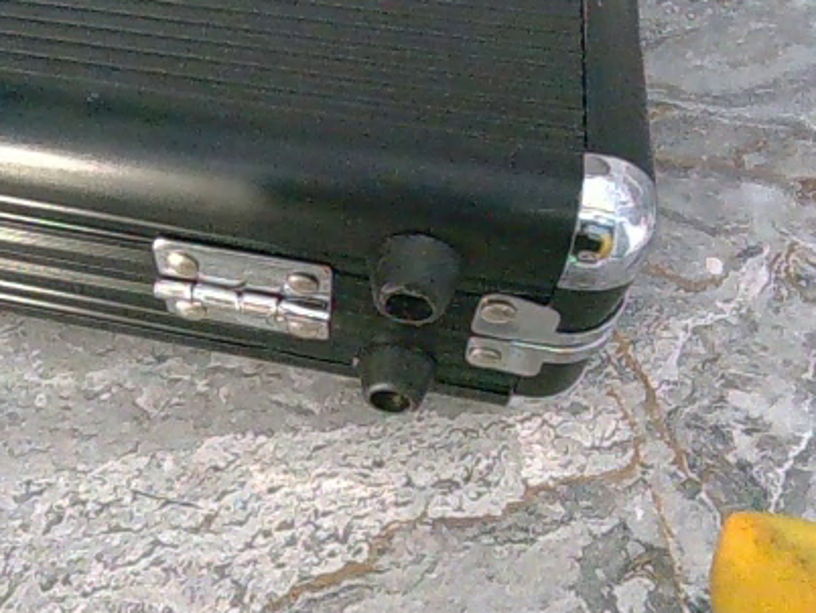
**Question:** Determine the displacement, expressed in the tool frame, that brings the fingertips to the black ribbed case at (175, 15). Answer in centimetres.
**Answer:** 2.6 centimetres to the left, 5.1 centimetres up, 7.9 centimetres forward

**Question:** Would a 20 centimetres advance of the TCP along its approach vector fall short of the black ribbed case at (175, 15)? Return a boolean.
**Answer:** false

